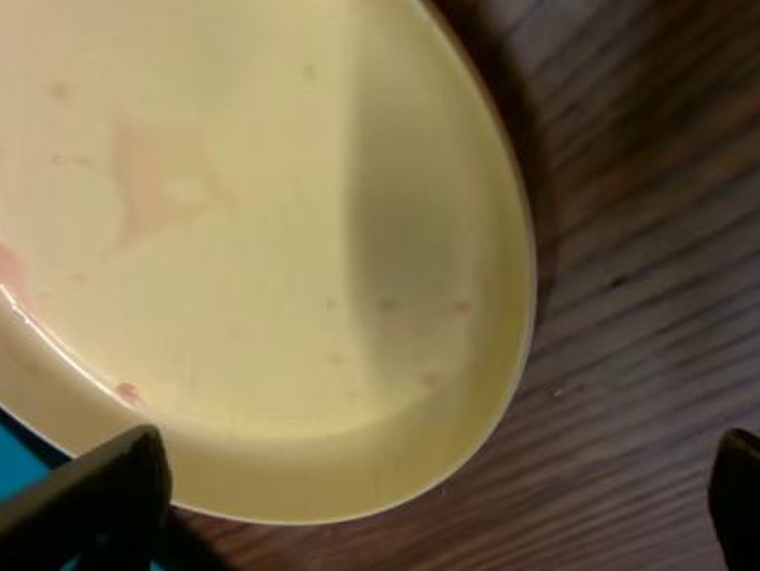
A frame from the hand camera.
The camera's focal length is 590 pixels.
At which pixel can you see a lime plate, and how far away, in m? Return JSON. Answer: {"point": [190, 192], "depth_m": 0.15}
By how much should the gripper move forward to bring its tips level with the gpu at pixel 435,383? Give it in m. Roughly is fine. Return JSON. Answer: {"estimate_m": null}
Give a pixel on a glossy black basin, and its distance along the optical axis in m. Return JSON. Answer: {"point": null, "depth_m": null}
